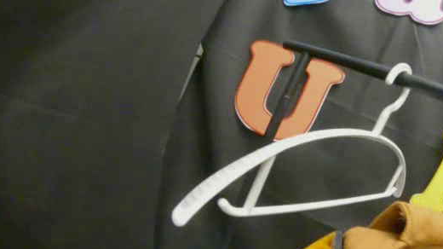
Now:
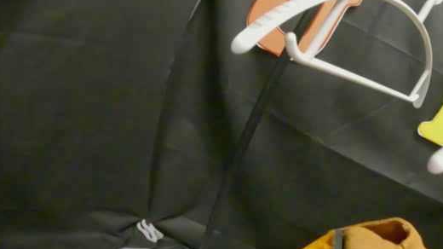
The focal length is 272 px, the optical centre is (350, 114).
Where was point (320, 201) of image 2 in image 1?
out of view
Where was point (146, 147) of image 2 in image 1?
[148, 215]
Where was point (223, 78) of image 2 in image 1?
[216, 156]
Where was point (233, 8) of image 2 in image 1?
[220, 88]
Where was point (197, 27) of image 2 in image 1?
[188, 107]
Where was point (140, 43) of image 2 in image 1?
[134, 119]
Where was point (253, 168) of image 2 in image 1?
[251, 240]
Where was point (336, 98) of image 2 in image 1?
[324, 176]
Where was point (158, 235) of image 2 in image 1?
out of view
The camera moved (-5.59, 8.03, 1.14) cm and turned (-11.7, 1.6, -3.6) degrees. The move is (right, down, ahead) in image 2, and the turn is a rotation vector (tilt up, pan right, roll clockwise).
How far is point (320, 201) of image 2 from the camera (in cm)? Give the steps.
Match in image 1: out of view, so can't triangulate
Depth ≈ 74.5 cm
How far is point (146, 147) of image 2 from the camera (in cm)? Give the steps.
Match in image 1: (148, 215)
Lens distortion: too large to triangulate
Depth ≈ 72.6 cm
